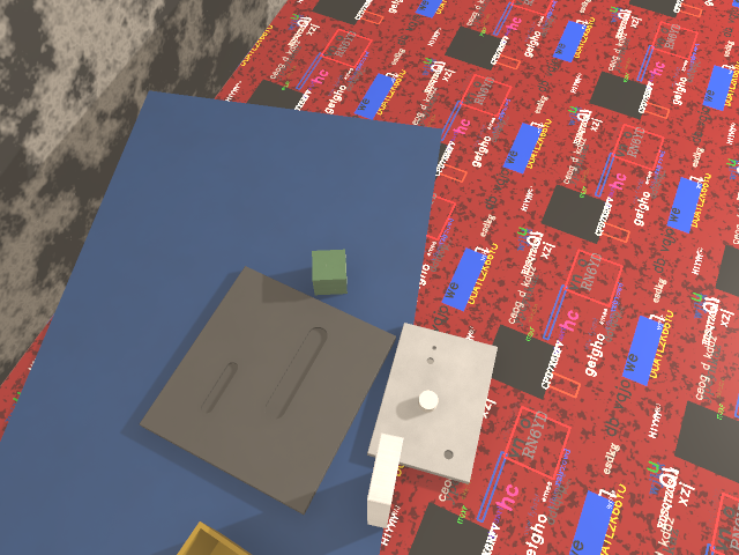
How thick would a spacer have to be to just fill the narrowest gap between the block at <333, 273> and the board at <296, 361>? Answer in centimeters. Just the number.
0.7
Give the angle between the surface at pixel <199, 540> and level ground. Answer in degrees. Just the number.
89
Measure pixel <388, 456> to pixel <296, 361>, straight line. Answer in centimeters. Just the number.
20.7
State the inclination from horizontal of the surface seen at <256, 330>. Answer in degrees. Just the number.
0
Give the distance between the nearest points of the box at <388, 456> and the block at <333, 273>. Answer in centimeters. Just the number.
19.2
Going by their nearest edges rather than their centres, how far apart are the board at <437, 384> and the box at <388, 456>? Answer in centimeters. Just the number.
0.9
